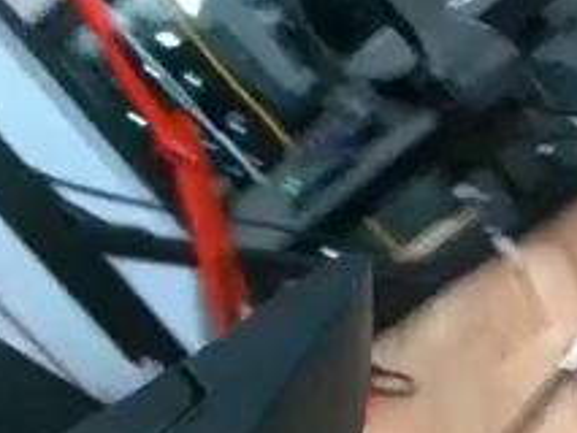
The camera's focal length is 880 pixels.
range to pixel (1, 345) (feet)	11.1
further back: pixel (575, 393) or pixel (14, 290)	pixel (14, 290)
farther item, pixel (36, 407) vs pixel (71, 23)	pixel (71, 23)
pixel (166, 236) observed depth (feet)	2.6
